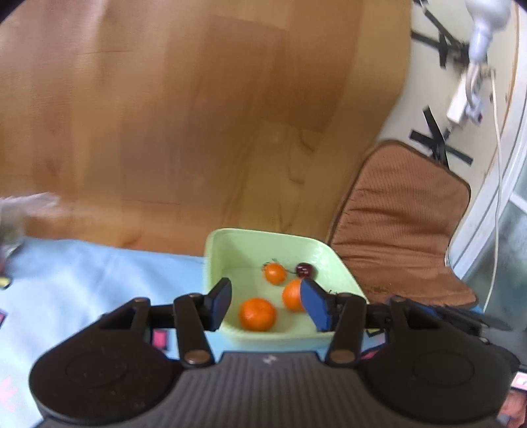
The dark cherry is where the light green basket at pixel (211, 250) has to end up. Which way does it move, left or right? Right.
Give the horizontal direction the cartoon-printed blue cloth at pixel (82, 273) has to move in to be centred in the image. Right.
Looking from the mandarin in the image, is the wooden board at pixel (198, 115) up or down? Up.
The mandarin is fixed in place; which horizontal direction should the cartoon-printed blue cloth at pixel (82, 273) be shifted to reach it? Right.
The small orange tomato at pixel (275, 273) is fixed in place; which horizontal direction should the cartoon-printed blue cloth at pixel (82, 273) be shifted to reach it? Right.
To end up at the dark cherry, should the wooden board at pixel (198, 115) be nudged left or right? Right.
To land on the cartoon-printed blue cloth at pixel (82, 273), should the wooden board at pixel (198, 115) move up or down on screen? Down.
